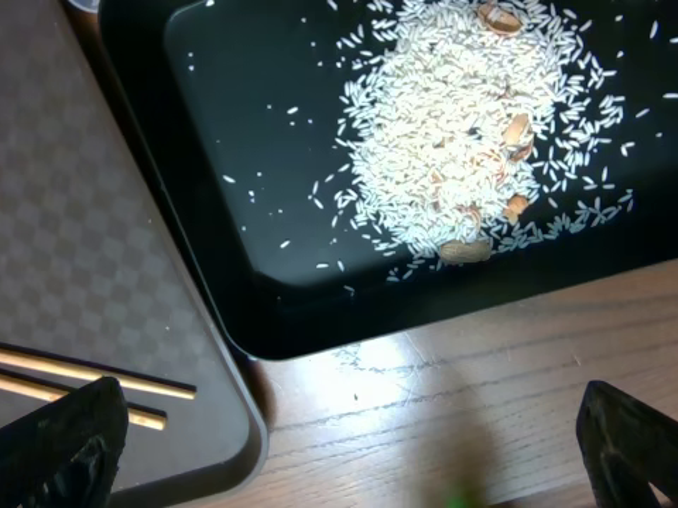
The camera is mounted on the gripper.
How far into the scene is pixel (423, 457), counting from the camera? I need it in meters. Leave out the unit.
0.300
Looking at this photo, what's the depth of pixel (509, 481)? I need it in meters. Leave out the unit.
0.302
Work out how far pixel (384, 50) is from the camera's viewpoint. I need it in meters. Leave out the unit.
0.223
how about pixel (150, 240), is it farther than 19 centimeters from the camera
Yes.
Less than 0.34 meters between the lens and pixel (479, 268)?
Yes.
